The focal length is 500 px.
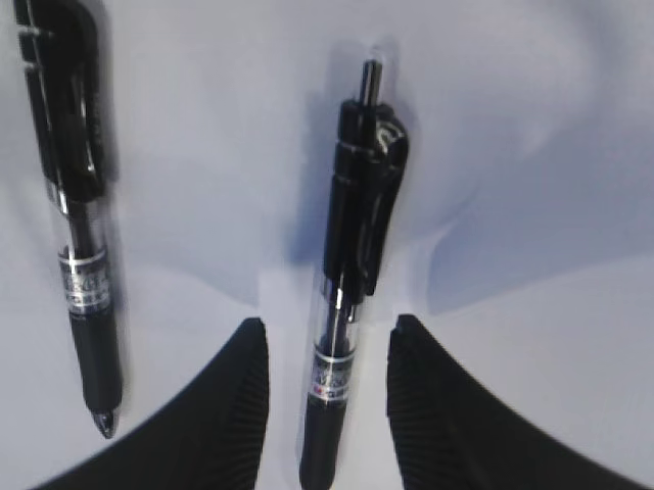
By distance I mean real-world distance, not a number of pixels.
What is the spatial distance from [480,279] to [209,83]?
8.0 centimetres

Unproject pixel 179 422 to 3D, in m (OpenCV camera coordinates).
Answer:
(-0.022, 0.029, 0.075)

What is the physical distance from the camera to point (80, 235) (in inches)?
5.28

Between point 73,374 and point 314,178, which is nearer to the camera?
point 314,178

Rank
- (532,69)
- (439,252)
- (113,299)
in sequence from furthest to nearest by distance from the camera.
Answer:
1. (113,299)
2. (439,252)
3. (532,69)

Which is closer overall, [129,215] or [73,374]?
[129,215]

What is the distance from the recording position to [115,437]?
0.183 meters

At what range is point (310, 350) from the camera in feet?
0.481

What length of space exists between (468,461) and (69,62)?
111mm

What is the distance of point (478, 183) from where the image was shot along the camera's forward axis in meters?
0.114

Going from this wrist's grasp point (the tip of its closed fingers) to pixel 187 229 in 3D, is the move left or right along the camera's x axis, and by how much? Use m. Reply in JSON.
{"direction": "left", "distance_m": 0.037}

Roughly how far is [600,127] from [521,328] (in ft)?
0.176

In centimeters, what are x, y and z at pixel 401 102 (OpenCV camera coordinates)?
(1.6, -2.7, 10.9)

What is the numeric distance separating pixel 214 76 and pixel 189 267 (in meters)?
0.055

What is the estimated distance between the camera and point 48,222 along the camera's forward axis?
143 mm

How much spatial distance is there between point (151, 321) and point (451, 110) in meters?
0.106

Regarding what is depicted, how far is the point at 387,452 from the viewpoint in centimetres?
16.0

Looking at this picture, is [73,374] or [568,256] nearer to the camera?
[568,256]

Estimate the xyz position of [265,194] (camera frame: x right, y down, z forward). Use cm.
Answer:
(-1.6, -0.8, 12.6)

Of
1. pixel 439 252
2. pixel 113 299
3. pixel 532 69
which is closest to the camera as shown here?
pixel 532 69

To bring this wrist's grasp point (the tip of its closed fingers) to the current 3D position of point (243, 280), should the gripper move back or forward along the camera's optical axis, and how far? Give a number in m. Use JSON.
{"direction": "forward", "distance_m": 0.018}

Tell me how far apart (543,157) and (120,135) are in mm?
100

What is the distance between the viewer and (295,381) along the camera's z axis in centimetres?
15.3

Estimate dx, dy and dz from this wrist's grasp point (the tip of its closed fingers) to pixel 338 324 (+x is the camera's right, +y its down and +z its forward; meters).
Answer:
(0.004, 0.000, 0.008)

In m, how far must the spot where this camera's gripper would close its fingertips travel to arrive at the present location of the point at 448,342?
0.037

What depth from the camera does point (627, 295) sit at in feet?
0.393

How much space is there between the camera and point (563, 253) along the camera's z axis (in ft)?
0.387
